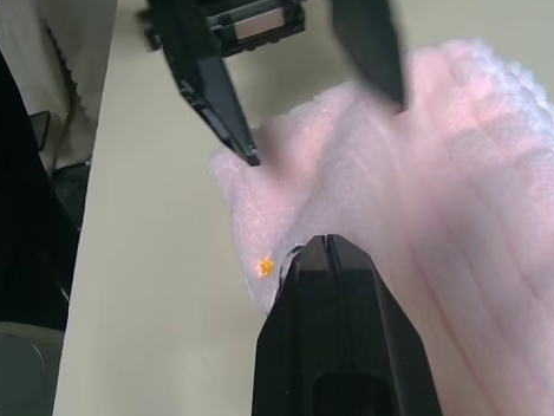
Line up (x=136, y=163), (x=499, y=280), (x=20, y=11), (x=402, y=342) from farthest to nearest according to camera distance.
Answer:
1. (x=20, y=11)
2. (x=136, y=163)
3. (x=499, y=280)
4. (x=402, y=342)

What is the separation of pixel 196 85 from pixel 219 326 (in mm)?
91

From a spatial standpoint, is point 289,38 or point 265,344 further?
point 289,38

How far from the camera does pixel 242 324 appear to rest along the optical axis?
18.0 cm

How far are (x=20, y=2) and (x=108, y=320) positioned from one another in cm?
119.3

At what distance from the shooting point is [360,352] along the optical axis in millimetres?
82

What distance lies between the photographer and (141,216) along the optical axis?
0.227 meters

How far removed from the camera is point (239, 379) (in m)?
0.167

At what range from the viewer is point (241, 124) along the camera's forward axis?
0.154 metres

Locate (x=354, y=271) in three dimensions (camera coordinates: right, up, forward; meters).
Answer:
(0.017, -0.014, 0.104)

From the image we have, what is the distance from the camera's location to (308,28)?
29.6cm

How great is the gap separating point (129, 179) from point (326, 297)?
0.578 feet

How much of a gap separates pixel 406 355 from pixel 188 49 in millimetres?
121

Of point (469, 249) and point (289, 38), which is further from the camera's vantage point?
point (289, 38)

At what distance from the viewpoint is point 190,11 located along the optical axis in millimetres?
164

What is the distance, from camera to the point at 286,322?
0.306ft

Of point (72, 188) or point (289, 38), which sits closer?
point (289, 38)

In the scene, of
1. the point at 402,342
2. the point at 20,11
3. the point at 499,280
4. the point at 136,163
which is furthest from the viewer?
the point at 20,11

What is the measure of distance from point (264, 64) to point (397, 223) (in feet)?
0.505

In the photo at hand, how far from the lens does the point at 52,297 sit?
2.784 ft

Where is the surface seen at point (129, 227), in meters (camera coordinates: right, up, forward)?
(-0.071, -0.009, 0.225)

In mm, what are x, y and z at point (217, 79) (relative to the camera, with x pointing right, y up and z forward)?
(-19, 41, 153)

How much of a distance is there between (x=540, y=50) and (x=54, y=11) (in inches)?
47.99
